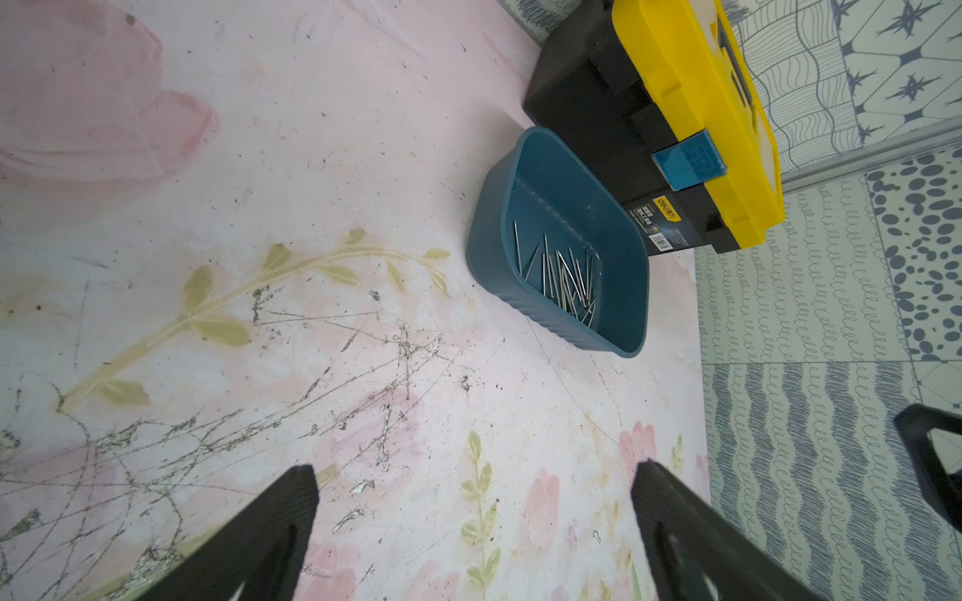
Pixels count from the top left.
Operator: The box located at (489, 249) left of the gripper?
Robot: no
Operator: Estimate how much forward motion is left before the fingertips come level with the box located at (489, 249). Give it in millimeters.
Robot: 210 millimeters
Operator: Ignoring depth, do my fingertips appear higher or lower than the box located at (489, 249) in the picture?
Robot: lower
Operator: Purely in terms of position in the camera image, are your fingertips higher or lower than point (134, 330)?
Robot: lower
